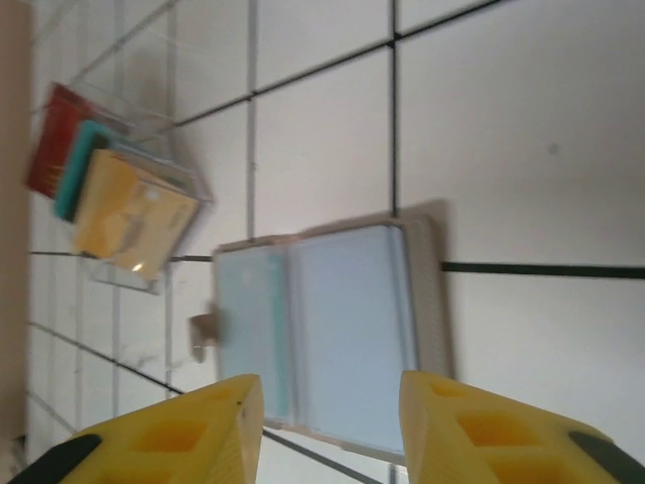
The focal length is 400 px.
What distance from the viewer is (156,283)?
0.31 meters

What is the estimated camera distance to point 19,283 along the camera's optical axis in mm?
593

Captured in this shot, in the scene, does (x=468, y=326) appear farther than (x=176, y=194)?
No

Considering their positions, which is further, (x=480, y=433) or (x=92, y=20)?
(x=92, y=20)

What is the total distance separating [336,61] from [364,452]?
186 mm

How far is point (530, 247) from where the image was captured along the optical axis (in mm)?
138

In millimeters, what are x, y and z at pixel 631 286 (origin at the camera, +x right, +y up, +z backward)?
(94, -12, -120)

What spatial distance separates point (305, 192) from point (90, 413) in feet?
1.21

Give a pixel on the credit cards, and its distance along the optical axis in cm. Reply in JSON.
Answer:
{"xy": [111, 192], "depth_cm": 25.4}

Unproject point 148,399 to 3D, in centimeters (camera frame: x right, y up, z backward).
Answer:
(-14.3, -12.7, -32.6)

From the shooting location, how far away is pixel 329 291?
0.624ft

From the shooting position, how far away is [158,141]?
11.77 inches

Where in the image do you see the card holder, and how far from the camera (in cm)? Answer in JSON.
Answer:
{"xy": [333, 328], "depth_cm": 18.8}

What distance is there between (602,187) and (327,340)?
0.411 ft

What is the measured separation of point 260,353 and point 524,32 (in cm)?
19.1

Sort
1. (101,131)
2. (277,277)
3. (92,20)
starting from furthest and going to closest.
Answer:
(92,20)
(101,131)
(277,277)

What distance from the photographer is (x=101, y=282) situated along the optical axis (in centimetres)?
39.5

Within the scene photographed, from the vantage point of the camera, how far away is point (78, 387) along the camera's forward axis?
0.44m

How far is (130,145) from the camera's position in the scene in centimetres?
26.4
